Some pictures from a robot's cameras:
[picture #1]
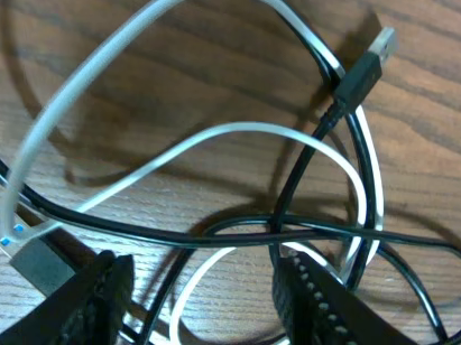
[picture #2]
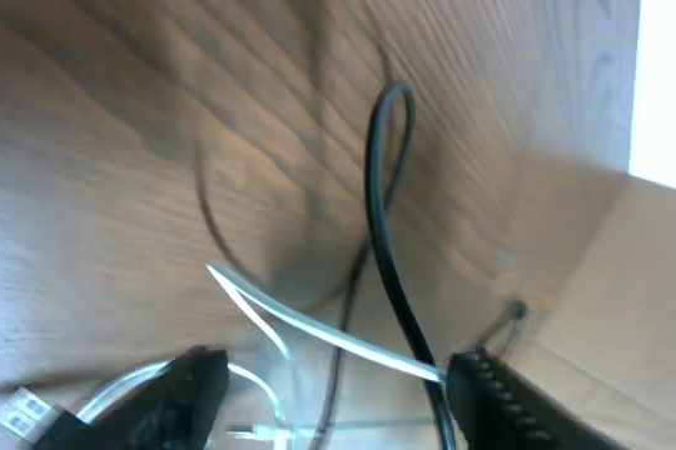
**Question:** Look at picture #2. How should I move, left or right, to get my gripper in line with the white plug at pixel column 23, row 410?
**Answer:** Left.

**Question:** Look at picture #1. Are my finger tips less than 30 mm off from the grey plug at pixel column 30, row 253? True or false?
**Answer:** False.

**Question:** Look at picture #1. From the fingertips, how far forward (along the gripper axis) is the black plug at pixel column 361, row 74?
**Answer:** 65 mm.

